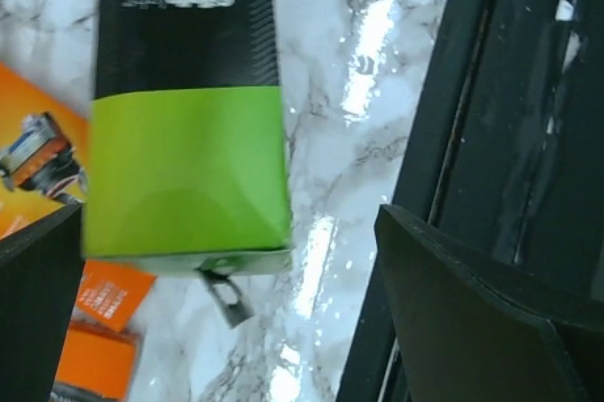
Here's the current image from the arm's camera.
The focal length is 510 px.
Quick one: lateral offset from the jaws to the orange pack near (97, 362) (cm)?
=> left by 9.1 cm
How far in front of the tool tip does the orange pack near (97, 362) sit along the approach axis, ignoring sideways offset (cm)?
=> 2.3 cm
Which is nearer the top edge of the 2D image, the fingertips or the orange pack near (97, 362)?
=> the fingertips
